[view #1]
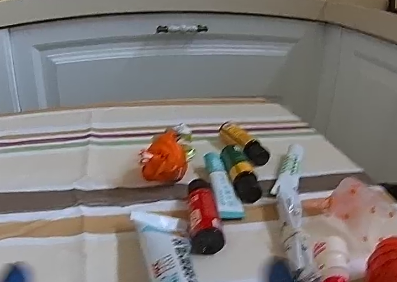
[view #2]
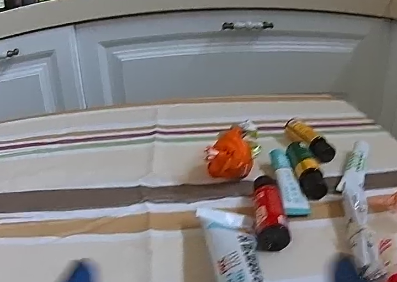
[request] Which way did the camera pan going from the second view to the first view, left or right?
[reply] right
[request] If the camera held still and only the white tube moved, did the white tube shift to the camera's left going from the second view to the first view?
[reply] yes
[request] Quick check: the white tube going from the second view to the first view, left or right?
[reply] left
